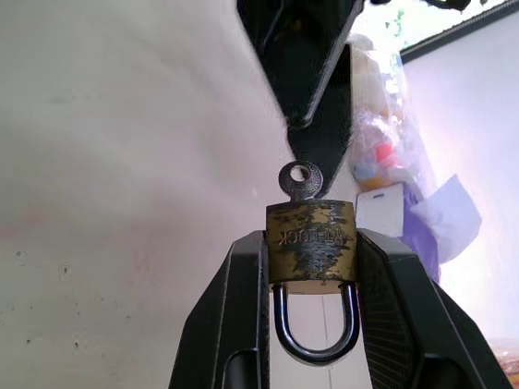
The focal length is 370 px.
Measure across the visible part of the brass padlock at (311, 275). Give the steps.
Physical span ≈ 5.7 cm
Edge pixels: (308, 162), (315, 364)
Span in the image = √((315 − 308)² + (364 − 162)²) = 202 px
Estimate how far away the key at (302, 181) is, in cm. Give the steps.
Physical span ≈ 1.3 cm
Edge pixels: (279, 181), (322, 181)
Span in the image = 322 − 279 = 43 px
Distance = focal length × physical span ÷ span in the image = 370 × 1.3 ÷ 43 = 11.2 cm
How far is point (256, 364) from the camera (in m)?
0.062
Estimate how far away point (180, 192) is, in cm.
20.3
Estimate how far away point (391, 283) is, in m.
0.070
